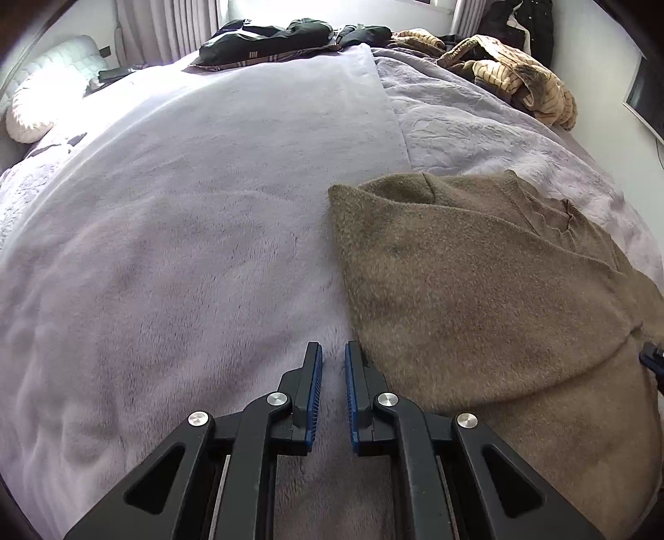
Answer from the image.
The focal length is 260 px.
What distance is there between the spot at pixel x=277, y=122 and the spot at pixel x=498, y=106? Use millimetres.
420 millimetres
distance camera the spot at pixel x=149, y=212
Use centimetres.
15 centimetres
